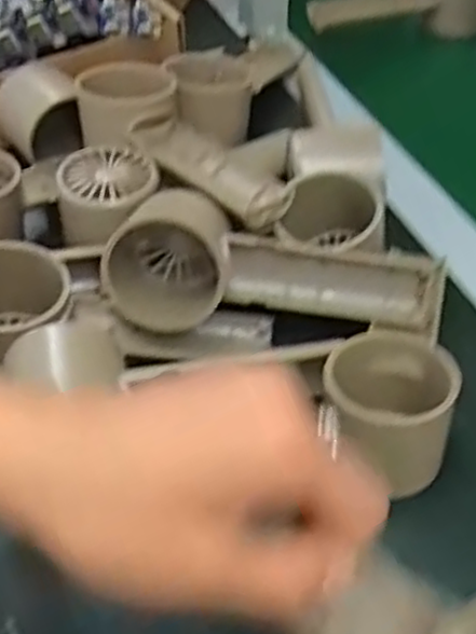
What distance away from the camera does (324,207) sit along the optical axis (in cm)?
43.0

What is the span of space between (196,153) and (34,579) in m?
0.24

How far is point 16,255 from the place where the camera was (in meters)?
0.40

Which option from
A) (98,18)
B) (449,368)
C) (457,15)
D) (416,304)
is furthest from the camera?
(457,15)

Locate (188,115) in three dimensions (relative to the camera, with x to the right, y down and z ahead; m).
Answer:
(-0.031, -0.127, 0.500)

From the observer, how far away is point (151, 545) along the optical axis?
211mm

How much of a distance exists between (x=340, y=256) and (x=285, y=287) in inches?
1.28

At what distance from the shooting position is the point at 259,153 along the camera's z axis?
1.607ft

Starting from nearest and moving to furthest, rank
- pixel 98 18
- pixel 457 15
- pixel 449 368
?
pixel 449 368 < pixel 98 18 < pixel 457 15

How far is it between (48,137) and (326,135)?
173 millimetres

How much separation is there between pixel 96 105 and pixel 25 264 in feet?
0.41

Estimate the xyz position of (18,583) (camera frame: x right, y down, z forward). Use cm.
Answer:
(-10.7, 13.2, 40.4)

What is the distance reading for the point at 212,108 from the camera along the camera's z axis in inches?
19.53

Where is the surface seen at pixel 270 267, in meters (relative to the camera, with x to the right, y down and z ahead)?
(0.017, -0.025, 0.394)

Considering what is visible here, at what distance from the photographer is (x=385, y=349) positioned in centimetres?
35.6

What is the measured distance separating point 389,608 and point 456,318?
0.733 feet

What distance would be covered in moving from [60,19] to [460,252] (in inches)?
11.32

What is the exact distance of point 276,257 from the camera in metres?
0.39

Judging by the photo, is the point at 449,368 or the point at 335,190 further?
the point at 335,190

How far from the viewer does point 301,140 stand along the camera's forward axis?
451 millimetres

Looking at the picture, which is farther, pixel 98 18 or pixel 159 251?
pixel 98 18

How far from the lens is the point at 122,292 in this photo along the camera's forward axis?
419mm

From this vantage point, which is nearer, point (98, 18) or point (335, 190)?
point (335, 190)
